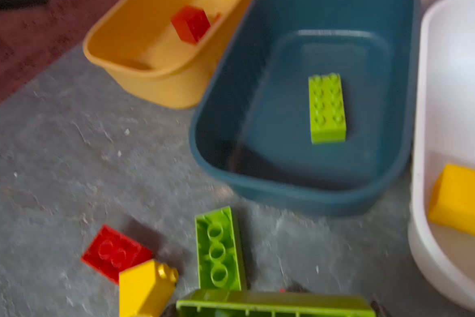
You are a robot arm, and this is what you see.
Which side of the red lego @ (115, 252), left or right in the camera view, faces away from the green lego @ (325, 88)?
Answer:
left
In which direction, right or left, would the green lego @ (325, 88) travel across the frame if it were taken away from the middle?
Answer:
right
